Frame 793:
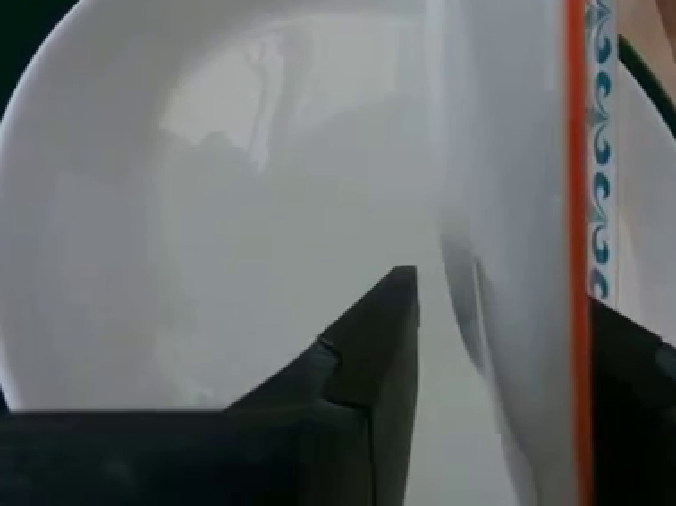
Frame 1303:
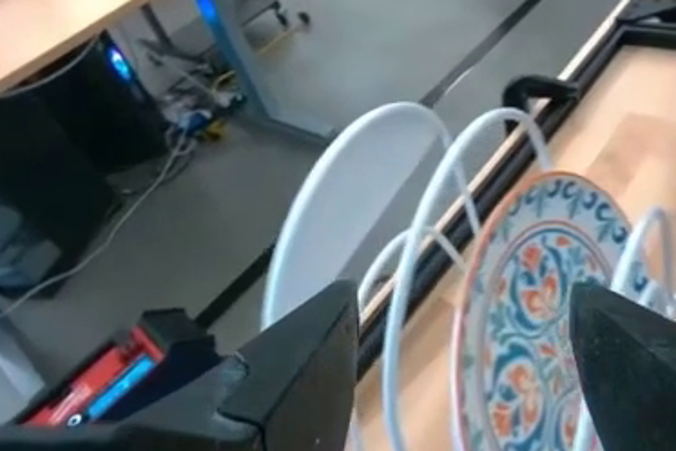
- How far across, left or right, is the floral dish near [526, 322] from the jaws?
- 4.5 cm right.
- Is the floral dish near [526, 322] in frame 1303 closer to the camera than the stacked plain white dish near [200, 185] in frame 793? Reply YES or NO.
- NO.
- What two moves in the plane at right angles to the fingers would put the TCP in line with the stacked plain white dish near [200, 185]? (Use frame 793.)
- 7.1 cm left / 0.1 cm up.
